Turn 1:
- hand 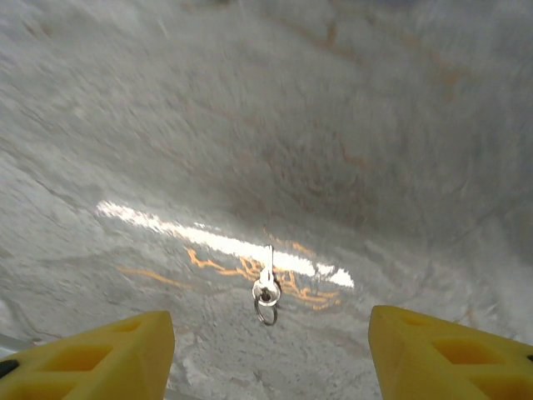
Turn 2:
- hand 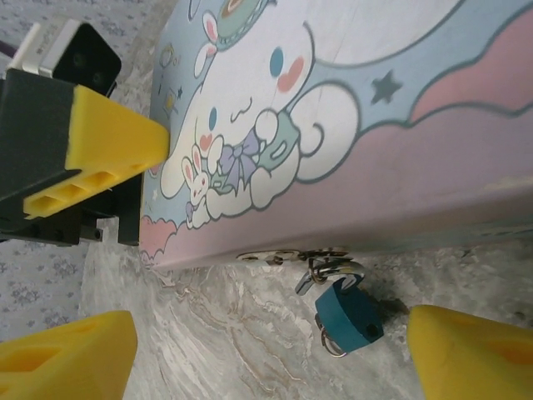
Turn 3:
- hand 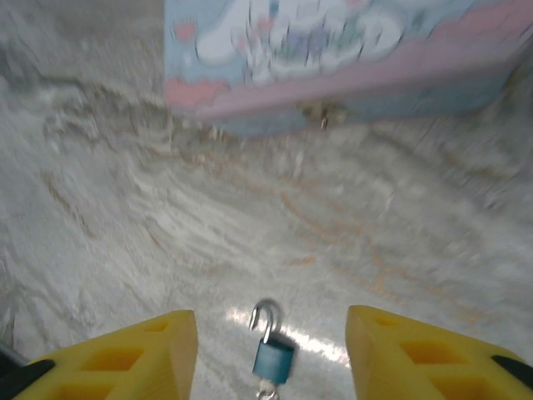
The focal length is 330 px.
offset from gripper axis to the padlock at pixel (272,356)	0.003 meters right; 0.119 meters down.
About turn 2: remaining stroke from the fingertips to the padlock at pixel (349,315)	0.020 meters.
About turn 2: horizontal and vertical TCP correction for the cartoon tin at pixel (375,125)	0.017 meters right; 0.060 meters up.
